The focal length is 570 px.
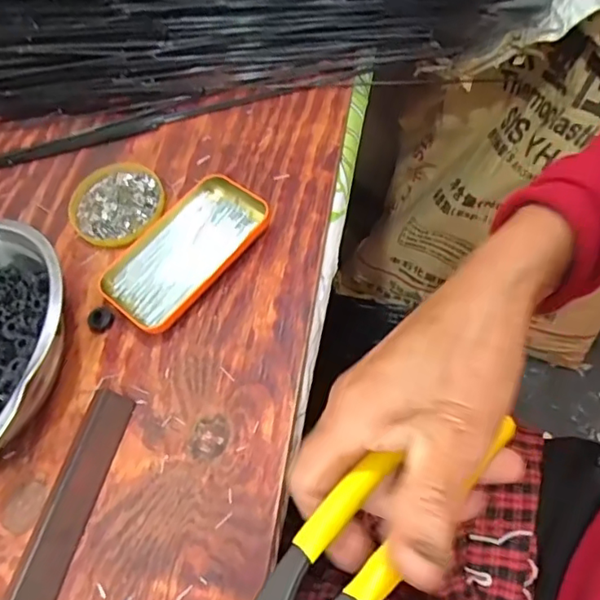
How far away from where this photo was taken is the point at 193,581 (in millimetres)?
370

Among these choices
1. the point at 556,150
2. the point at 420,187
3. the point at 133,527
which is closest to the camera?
the point at 133,527

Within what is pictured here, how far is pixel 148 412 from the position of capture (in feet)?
1.401

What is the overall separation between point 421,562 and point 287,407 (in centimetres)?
23.1

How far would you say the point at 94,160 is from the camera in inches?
22.02

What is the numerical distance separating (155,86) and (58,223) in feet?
0.563

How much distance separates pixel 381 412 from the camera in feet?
0.760

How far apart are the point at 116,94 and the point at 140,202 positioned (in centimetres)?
14.8

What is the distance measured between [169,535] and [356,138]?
15.45 inches

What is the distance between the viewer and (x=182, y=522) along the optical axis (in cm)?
38.7

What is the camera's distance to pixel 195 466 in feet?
1.325

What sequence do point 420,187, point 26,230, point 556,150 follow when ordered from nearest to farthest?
point 26,230 < point 556,150 < point 420,187

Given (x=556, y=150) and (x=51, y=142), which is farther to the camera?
(x=556, y=150)

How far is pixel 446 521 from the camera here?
20.8cm

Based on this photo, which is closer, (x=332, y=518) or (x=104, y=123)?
(x=332, y=518)

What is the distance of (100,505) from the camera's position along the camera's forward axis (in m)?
0.402

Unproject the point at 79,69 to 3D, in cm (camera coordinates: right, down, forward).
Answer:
(-22.8, -23.8, 59.0)

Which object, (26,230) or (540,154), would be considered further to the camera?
(540,154)

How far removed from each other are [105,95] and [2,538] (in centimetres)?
42.1

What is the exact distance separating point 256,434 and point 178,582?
10.6cm

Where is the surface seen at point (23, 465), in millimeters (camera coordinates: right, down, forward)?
(-204, 122, 421)

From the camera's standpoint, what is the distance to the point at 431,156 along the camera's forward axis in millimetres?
1077

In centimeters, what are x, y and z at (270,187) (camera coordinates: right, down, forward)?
(-2.7, -10.2, 51.6)
